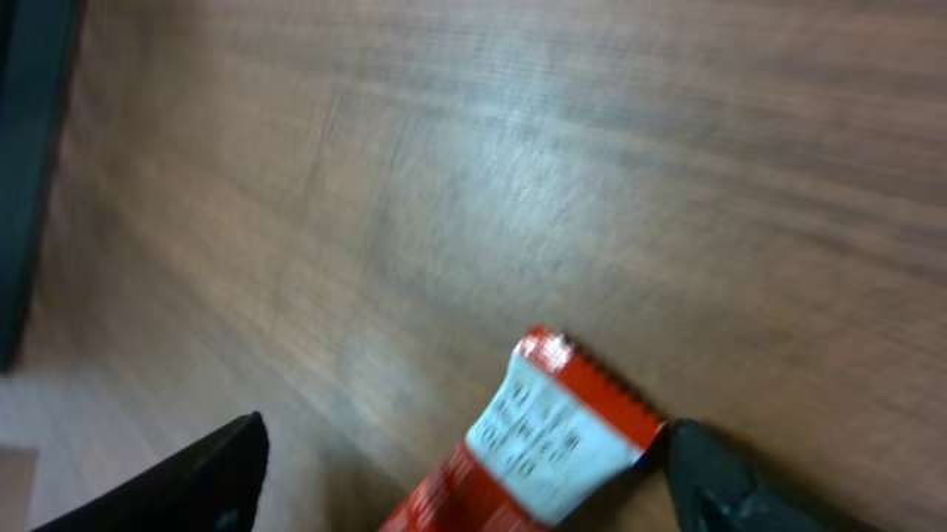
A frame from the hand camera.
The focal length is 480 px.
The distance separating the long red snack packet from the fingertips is 2.2 cm.
